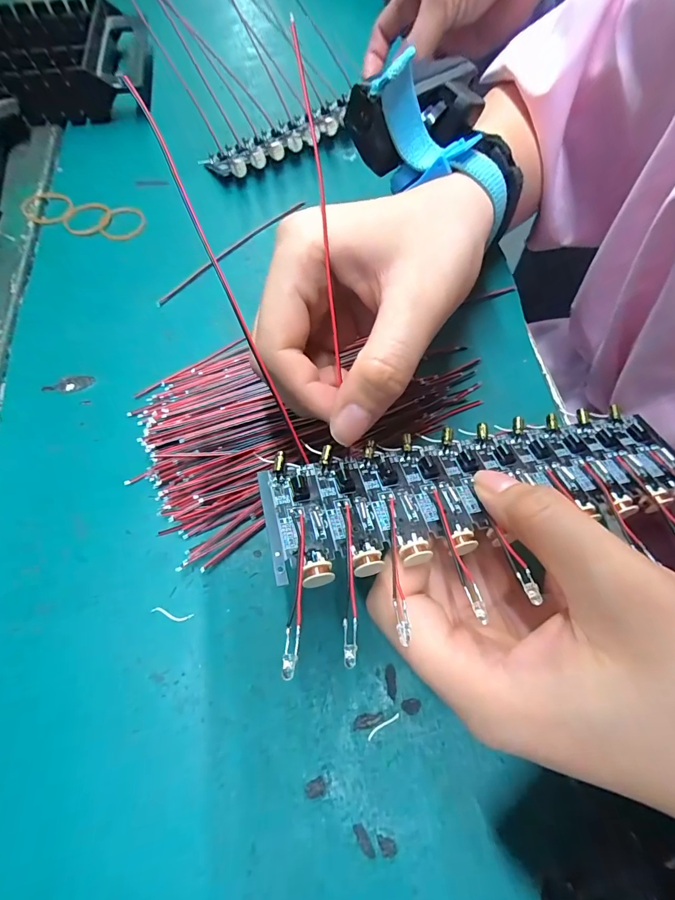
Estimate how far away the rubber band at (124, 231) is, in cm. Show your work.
Endpoints: (103, 226), (145, 226)
Real span ~ 2.9 cm
Apparent span = 145 - 103 = 42 px
Focal length ~ 410 px
Depth = focal length * real span / apparent span = 410 * 2.9 / 42 = 28.3 cm
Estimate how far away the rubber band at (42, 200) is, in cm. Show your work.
Endpoints: (22, 211), (74, 205)
Real span ~ 3.6 cm
Apparent span = sqrt((74 - 22)**2 + (211 - 205)**2) = 52 px
Depth = focal length * real span / apparent span = 410 * 3.6 / 52 = 28.4 cm
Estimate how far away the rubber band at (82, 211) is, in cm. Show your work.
Endpoints: (66, 219), (113, 219)
Real span ~ 3.2 cm
Apparent span = 113 - 66 = 47 px
Depth = focal length * real span / apparent span = 410 * 3.2 / 47 = 27.9 cm
